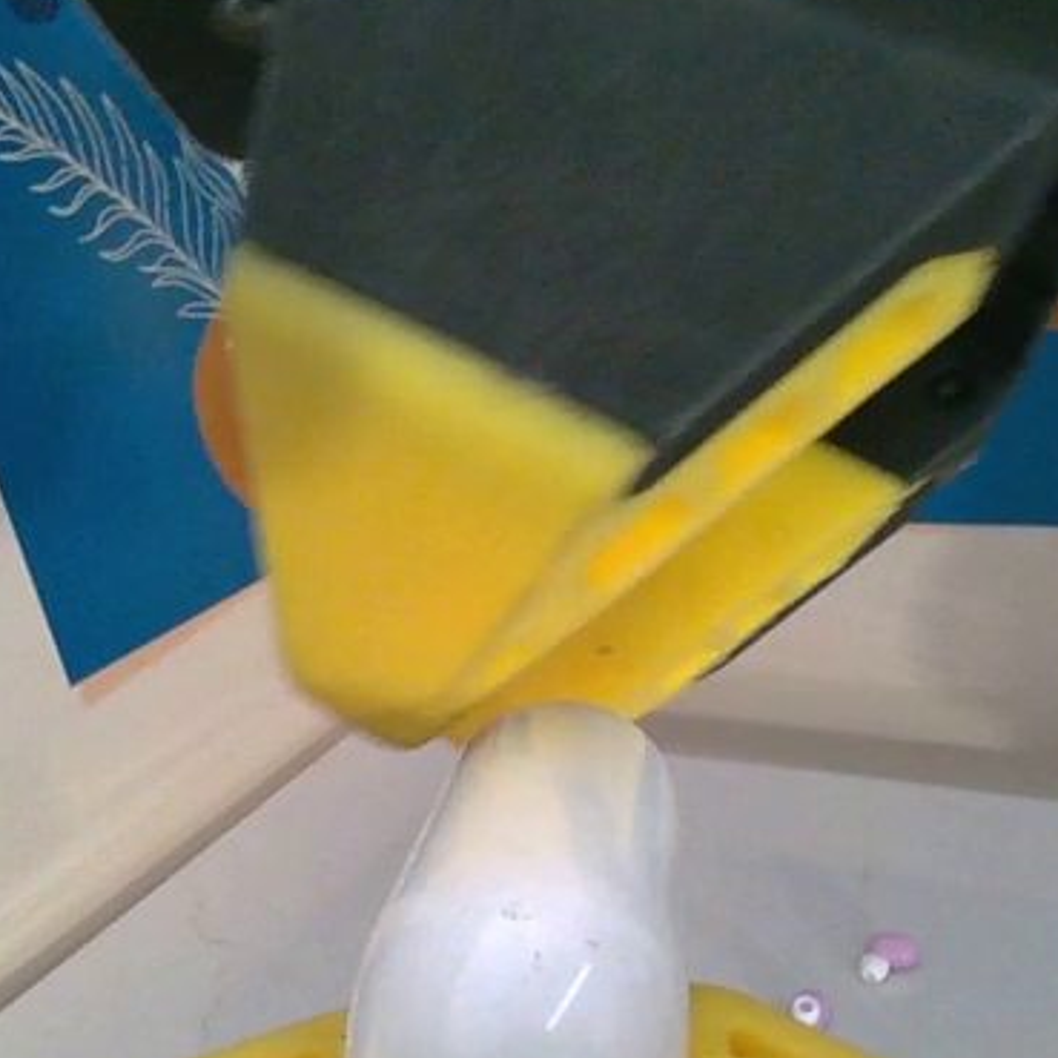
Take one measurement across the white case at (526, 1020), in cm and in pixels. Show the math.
True span ≈ 2.0 cm
Opposite edges: (348, 1020), (686, 1020)
Span in the image = 686 − 348 = 338 px
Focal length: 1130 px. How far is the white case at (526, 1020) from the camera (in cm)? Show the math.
Depth = focal length × true span / span in the image = 1130 × 2.0 / 338 = 6.7 cm
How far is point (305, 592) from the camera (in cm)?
8.9
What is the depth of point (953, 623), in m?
0.65
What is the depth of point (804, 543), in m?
0.14
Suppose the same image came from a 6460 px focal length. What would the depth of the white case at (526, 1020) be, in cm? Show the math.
Depth = focal length × true span / span in the image = 6460 × 2.0 / 338 = 38.2 cm
